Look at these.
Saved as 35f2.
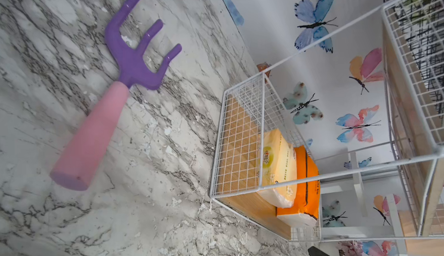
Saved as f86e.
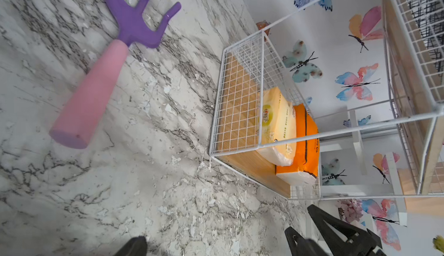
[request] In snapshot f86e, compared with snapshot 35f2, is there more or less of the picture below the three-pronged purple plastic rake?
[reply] more
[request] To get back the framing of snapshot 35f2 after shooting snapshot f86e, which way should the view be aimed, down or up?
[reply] up
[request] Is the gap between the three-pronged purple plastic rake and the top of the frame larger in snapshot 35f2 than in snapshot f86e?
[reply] yes
